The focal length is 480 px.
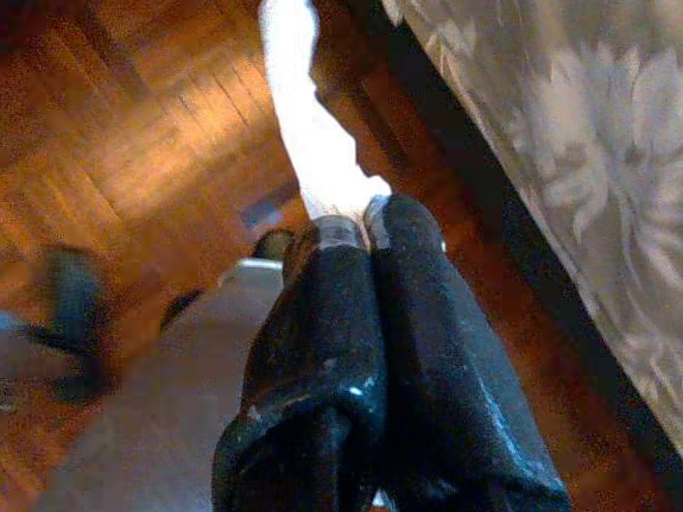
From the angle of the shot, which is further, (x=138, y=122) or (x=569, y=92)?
(x=138, y=122)

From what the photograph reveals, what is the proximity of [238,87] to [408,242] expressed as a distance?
605 millimetres

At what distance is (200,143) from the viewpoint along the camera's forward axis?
626 millimetres

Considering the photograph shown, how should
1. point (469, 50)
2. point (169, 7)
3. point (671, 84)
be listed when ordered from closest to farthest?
point (671, 84) → point (469, 50) → point (169, 7)

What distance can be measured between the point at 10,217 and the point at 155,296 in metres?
0.212

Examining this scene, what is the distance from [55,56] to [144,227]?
23.9 cm

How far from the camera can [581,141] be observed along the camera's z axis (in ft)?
0.972

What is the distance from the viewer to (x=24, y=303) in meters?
0.644

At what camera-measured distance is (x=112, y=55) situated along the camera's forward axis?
610mm

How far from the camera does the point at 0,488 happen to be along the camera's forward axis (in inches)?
26.20

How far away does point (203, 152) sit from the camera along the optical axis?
0.628m

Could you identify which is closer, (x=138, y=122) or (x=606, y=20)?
(x=606, y=20)

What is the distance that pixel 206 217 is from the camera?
0.639 meters

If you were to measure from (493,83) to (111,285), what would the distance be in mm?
544

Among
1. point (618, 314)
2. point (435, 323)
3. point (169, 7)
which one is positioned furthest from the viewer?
point (169, 7)

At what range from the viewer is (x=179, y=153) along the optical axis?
0.627m

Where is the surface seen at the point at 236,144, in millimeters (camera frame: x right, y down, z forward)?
(-137, -146, 628)

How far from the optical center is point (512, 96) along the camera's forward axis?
32.6 cm

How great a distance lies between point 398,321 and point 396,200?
0.109 ft

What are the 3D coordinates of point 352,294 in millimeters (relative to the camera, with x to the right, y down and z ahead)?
(1, 5, 62)

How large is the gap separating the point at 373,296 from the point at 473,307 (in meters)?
0.014

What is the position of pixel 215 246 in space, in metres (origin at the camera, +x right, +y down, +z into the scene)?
(-0.169, -0.012, 0.644)

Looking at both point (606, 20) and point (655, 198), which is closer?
point (606, 20)
